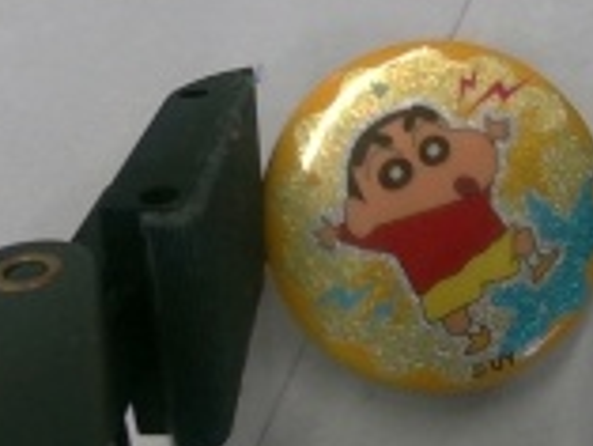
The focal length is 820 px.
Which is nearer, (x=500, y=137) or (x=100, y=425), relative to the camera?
(x=100, y=425)

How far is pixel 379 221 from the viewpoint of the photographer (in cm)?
9.3

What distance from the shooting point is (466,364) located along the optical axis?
93 millimetres

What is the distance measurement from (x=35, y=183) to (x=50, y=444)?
71 millimetres

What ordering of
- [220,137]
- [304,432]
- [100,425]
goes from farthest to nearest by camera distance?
[304,432], [220,137], [100,425]

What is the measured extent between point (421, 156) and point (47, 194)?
5.7cm

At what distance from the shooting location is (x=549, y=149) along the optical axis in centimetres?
9.3

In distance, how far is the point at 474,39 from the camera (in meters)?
0.12

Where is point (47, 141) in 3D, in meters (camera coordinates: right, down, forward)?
(-0.036, -0.012, 0.122)

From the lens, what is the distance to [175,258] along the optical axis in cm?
7.5

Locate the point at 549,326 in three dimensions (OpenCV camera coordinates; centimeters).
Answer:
(3.0, 1.2, 9.3)

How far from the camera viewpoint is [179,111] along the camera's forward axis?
95mm

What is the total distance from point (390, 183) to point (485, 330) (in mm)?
20

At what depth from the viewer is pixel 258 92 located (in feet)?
0.40

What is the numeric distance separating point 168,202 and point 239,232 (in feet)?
0.05

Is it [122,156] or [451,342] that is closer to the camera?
[451,342]

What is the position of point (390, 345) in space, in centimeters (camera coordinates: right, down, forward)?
(1.1, 1.4, 9.4)

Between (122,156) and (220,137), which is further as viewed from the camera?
(122,156)

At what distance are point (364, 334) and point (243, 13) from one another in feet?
0.18

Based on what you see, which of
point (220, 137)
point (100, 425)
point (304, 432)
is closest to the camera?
point (100, 425)

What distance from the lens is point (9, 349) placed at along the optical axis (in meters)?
0.07

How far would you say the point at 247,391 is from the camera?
114 millimetres
